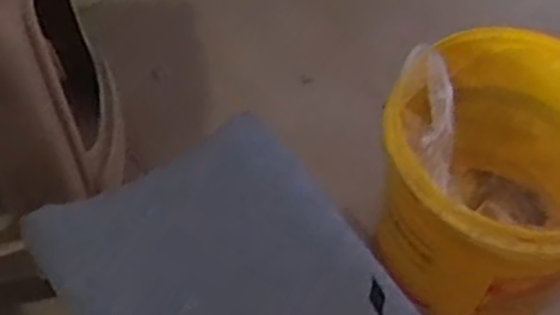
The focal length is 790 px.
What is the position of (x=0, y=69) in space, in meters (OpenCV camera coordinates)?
(-0.226, -0.071, 0.645)

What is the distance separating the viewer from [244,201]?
1.962ft

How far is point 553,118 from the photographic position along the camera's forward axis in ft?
2.951

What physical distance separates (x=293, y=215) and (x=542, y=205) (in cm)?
49.7

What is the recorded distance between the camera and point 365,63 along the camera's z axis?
148.4cm

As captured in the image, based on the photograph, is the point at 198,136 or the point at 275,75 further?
the point at 275,75

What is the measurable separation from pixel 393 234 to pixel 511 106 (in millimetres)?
215

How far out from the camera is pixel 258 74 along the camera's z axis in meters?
1.523

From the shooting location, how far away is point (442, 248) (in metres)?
0.774

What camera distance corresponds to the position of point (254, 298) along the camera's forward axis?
0.567 meters

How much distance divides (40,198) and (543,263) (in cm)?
46.7

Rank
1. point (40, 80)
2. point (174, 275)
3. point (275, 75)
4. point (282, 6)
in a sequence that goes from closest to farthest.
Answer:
point (174, 275), point (40, 80), point (282, 6), point (275, 75)

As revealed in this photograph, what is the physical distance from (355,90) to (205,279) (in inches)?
39.87

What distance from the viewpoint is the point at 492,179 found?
0.964 meters

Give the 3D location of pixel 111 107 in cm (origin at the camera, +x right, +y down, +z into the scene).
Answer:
(-19.1, -5.6, 90.2)

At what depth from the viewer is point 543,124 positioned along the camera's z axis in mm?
909

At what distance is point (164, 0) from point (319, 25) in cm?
27.7

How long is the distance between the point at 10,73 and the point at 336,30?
33.16 inches

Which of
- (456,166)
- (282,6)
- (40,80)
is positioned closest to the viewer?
(40,80)

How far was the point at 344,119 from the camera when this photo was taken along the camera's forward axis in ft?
5.261

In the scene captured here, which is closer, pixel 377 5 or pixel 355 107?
pixel 377 5

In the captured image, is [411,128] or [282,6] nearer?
[411,128]

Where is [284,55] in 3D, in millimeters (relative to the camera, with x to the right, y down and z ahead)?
(9, -192, 1476)
